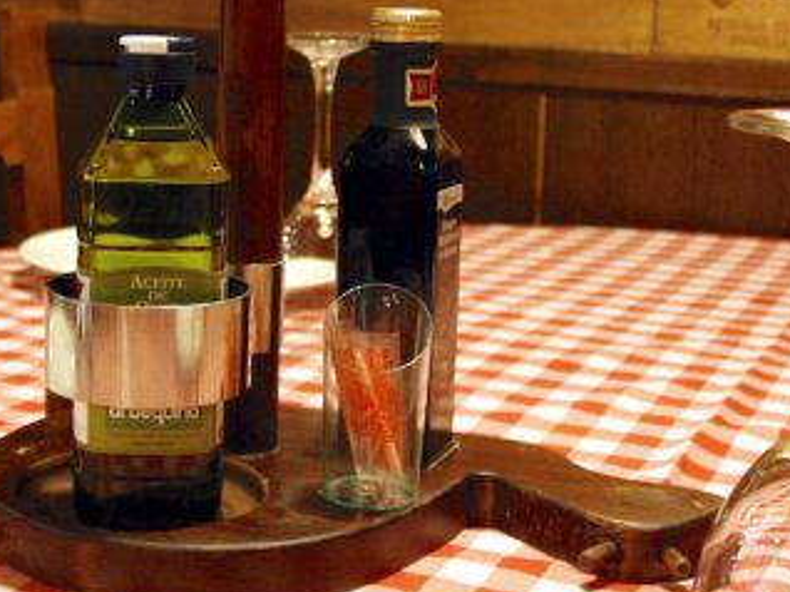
Before I do anything, I need to know how wide the dark vinegar bottle located at (406, 197) is. Round it.
roughly 6 centimeters
What length does the white plate located at (65, 252) have? Round it.
roughly 22 centimeters
What would a ruler say the dark vinegar bottle located at (406, 197) is, lengthwise? Round it.
roughly 21 centimeters
How far off is the white plate located at (65, 252) from whoever took this picture? Round it.
roughly 179 centimeters
